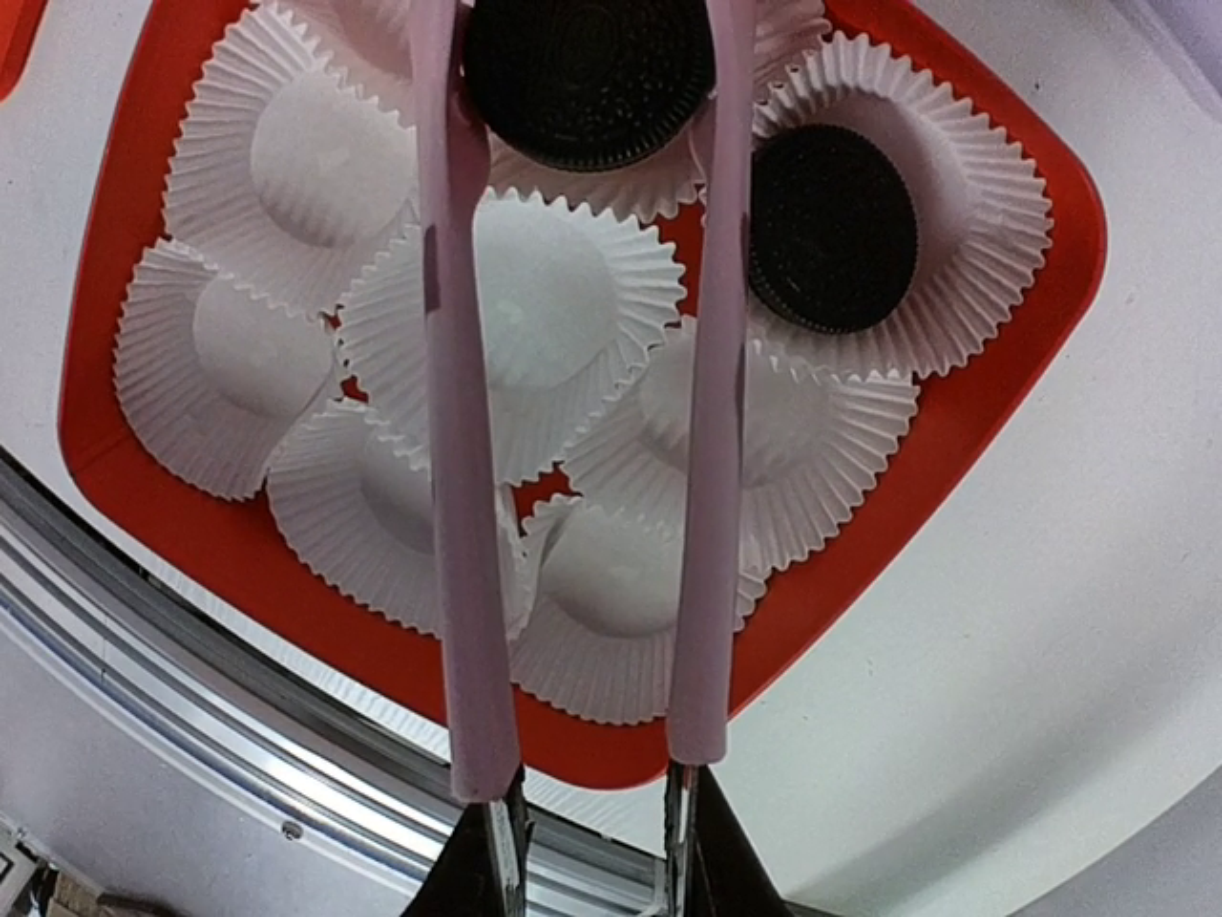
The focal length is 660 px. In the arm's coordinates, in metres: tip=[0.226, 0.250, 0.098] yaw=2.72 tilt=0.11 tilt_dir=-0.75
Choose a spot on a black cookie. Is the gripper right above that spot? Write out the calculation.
Black cookie: at (583, 77)
Where the gripper would land: (629, 494)
Error right in the image ≈ -0.006 m
Error up in the image ≈ 0.105 m
Image right, in the arm's axes = (cos(yaw), sin(yaw)) = (cos(2.72), sin(2.72)) = (-0.912, 0.409)
Image up, in the arm's axes = (-sin(yaw), cos(yaw)) = (-0.409, -0.912)
Move = error right * image right + error up * image up = -0.006 * (-0.912, 0.409) + 0.105 * (-0.409, -0.912) = (-0.037, -0.098) m
Goal = tip + move = (0.226, 0.250) + (-0.037, -0.098) = (0.189, 0.152) m
Length of the move = sqrt((-0.037)^2 + (-0.098)^2) = 0.105 m
Lined up (within 0.02 m)? 0.105 >= 0.02, so no
